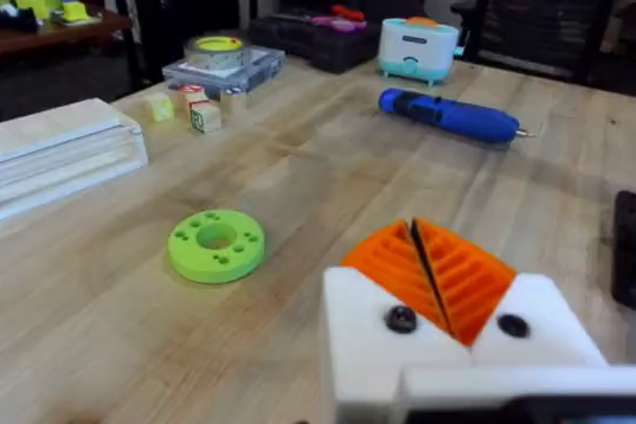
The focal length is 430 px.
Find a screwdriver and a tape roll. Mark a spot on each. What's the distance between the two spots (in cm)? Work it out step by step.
Screwdriver: pixel (484, 123), depth ≈ 59.7 cm
Tape roll: pixel (213, 51), depth ≈ 70.3 cm
Offset in the image plane ≈ 42.2 cm
Depth offset = 70.3 − 59.7 = 10.6 cm
Total distance = √(offset in the image plane² + depth offset²) = √(42.2² + 10.6²) = 43.5 cm
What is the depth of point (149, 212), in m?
0.460
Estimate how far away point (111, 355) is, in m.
0.322
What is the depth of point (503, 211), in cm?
48.8
